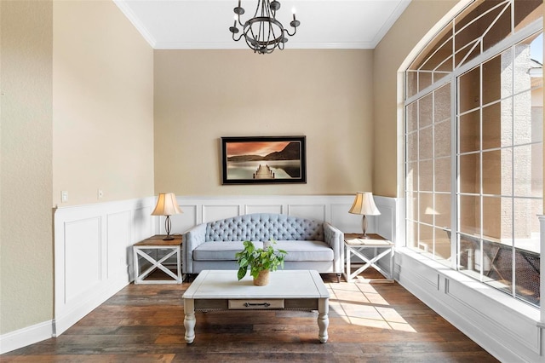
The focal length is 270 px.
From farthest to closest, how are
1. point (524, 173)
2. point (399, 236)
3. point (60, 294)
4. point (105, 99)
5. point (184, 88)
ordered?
1. point (184, 88)
2. point (399, 236)
3. point (105, 99)
4. point (60, 294)
5. point (524, 173)

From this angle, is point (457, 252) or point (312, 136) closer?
point (457, 252)

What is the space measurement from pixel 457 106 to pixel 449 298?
1.96m

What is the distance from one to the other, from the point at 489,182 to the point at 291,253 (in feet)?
7.55

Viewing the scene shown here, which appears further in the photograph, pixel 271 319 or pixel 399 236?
pixel 399 236

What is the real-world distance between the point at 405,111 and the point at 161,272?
4290 mm

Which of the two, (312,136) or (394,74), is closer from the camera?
(394,74)

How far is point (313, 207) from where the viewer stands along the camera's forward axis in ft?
14.9

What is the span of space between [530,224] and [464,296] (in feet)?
2.82

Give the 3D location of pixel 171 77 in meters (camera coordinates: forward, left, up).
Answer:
(4.52, 1.69, 1.74)

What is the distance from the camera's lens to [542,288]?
5.78ft

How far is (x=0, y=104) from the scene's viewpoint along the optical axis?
7.30 ft

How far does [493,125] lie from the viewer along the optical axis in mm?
2436

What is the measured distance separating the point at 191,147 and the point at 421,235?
3.69 metres

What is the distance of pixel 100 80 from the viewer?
3.15m

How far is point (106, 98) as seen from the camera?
3.27 metres

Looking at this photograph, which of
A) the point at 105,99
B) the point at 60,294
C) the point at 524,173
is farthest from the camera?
the point at 105,99

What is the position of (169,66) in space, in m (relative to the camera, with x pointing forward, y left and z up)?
(4.52, 1.74, 1.92)

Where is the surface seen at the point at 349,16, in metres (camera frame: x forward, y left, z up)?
(3.78, -1.08, 2.31)

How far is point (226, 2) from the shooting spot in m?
3.45

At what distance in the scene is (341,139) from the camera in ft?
14.9

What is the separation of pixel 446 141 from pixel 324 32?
246cm

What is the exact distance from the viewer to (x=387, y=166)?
4.09 m
